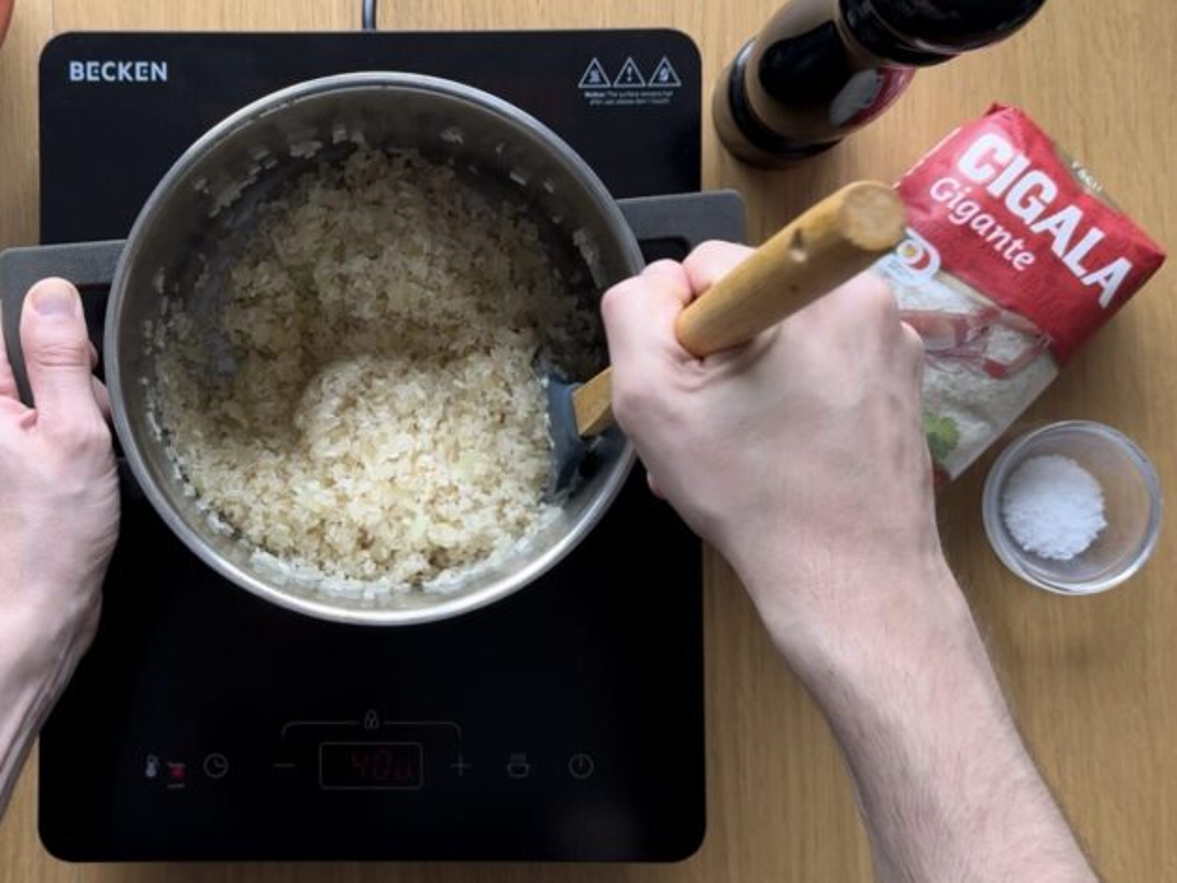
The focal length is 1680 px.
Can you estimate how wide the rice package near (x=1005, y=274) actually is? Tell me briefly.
Around 3.9 inches across.
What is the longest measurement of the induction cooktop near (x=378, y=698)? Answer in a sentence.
It's 13.8 inches long.
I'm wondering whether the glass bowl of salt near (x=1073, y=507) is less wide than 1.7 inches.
No
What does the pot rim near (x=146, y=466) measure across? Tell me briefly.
7.8 inches, roughly.
